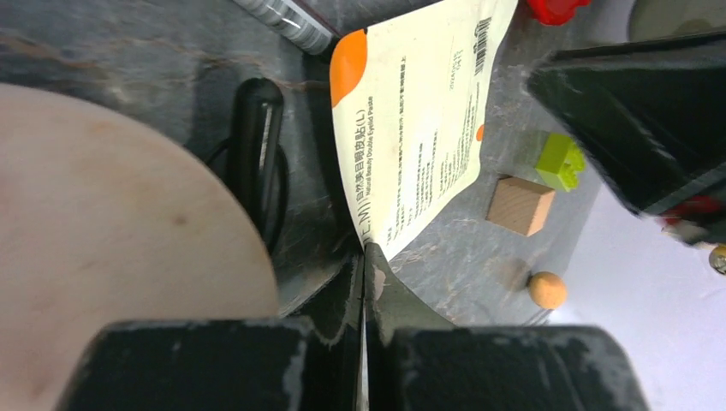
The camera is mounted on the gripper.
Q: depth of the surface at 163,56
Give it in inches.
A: Approximately 3.0 inches.
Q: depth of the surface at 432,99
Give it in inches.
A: Approximately 5.5 inches.
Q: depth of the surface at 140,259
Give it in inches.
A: Approximately 2.5 inches.
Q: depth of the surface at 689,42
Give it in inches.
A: Approximately 5.9 inches.
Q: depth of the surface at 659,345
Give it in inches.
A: Approximately 23.6 inches.
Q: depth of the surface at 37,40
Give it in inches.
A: Approximately 2.4 inches.
